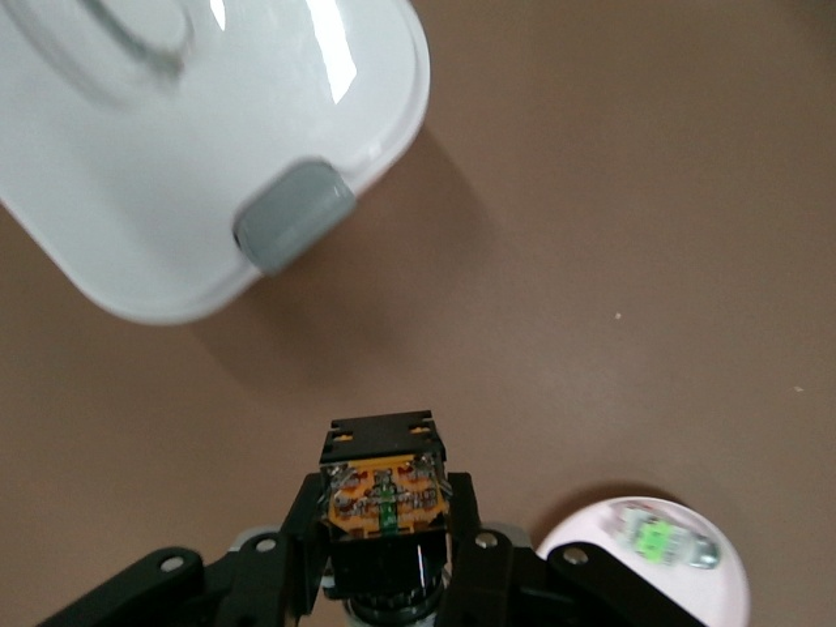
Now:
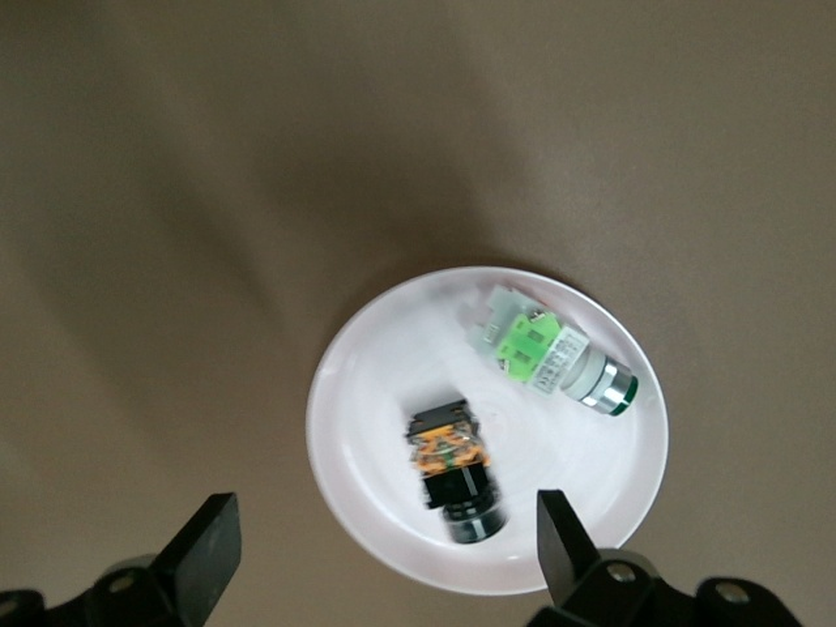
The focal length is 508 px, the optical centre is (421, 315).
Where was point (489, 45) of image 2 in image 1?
[589, 374]
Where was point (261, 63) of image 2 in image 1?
[461, 402]
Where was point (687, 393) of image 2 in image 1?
[741, 542]
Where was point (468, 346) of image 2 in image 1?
[609, 542]
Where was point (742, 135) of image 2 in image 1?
[732, 398]
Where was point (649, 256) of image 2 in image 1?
[700, 469]
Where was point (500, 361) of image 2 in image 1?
[638, 552]
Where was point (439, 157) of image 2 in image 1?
[572, 436]
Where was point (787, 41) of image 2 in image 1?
[740, 350]
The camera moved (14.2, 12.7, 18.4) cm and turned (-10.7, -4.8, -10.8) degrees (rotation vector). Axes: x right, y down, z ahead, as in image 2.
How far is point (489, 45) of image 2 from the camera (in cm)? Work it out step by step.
In image 1: (589, 374)
Lens distortion: small
With the camera's turn undone = (589, 374) rotated by (10.7, 4.8, 10.8) degrees = (630, 315)
Disparity in y = 315 − 45 = 270 px
Pixels from centre = 315 − 315 = 0 px
Depth = (focal length × move down − pixels from centre × move ahead) / disparity = (508 × 12.7 − 0 × 18.4) / 270 = (6451.6 − 0) / 270 = 6451.6 / 270 = 23.9 cm
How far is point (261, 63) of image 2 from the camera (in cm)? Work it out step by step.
In image 1: (461, 402)
Lens distortion: small
With the camera's turn undone = (461, 402) rotated by (10.7, 4.8, 10.8) degrees = (495, 317)
Disparity in y = 317 − 63 = 254 px
Pixels from centre = 317 − 315 = 2 px
Depth = (focal length × move down − pixels from centre × move ahead) / disparity = (508 × 12.7 − 2 × 18.4) / 254 = (6451.6 − 36.8) / 254 = 6414.8 / 254 = 25.3 cm
